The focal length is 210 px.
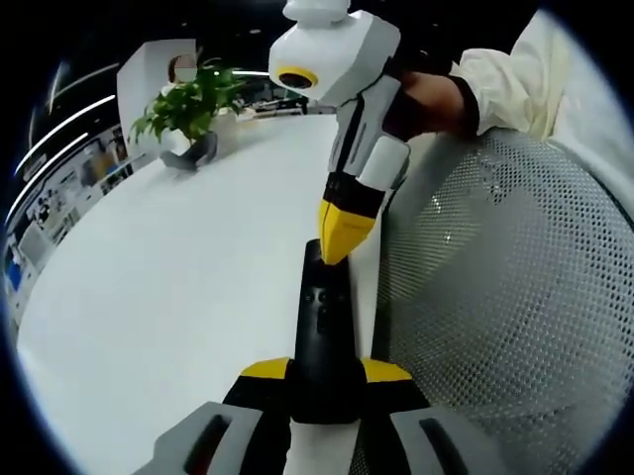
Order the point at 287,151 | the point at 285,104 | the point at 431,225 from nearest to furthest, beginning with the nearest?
the point at 431,225 < the point at 287,151 < the point at 285,104

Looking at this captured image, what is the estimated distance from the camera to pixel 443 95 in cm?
9.2

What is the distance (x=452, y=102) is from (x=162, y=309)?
0.288 meters

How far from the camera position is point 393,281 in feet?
0.581

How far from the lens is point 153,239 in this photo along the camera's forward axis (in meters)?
0.222

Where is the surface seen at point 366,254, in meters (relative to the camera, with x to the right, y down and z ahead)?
(0.035, 0.001, 0.194)

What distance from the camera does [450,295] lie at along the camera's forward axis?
119mm

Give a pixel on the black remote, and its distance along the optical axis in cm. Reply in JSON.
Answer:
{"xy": [322, 327], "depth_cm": 11.9}

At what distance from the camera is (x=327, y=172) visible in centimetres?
34.5

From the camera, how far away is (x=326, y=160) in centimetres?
39.5

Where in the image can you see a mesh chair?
(515, 297)

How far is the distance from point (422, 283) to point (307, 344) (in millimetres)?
95

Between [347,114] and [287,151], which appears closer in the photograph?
[347,114]

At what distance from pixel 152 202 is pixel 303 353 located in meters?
0.452

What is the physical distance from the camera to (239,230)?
0.229 m

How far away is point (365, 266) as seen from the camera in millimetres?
182

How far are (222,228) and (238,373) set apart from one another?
0.178 m

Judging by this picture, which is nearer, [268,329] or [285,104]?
[268,329]

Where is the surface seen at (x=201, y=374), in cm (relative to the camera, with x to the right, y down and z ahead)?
(-8.9, 8.4, 10.9)
